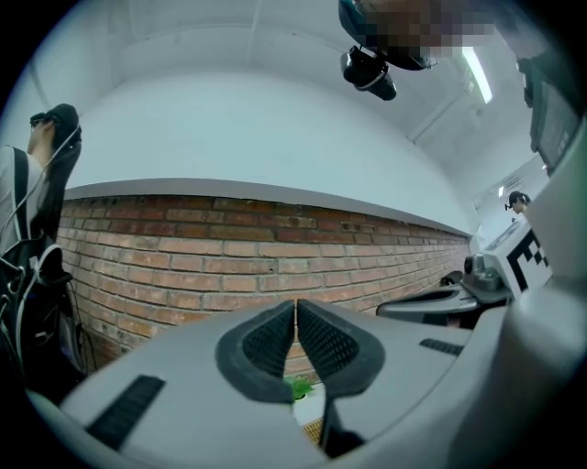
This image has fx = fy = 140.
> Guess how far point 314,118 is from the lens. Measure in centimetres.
63.2 centimetres
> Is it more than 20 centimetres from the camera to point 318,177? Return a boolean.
True
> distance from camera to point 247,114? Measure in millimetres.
489 millimetres
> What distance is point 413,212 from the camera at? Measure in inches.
24.5 inches
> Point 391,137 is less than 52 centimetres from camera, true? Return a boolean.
False
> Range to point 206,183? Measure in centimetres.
36.4 centimetres
